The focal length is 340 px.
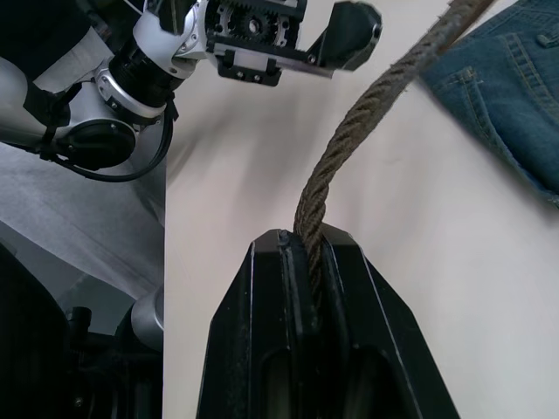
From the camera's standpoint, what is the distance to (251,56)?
200mm

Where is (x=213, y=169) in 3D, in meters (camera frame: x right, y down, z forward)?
(-0.069, -0.038, 0.360)

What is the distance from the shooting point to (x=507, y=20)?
1.054ft

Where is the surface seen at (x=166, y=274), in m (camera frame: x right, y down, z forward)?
(-0.103, 0.062, 0.310)

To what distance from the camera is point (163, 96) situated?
32.0 centimetres

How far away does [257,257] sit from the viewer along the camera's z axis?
2.74 inches

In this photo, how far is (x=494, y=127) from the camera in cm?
25.0

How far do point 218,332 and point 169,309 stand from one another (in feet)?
0.84

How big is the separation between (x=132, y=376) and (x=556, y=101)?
0.43 m

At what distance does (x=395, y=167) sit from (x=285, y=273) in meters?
0.23

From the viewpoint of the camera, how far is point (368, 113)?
2.97 inches

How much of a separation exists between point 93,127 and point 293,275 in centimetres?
30.2

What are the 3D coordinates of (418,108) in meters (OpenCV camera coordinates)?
(0.125, -0.088, 0.304)

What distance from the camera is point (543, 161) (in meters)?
0.21

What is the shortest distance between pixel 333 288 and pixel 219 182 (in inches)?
11.45

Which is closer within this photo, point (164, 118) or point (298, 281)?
point (298, 281)

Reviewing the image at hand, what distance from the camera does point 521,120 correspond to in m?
0.24

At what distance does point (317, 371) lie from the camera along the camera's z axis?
6.0 centimetres

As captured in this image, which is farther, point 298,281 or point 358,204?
point 358,204

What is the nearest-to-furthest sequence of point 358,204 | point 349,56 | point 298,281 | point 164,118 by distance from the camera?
point 298,281
point 349,56
point 358,204
point 164,118

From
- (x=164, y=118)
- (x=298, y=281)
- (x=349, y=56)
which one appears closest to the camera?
(x=298, y=281)

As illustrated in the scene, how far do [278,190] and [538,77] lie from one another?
22.8 centimetres
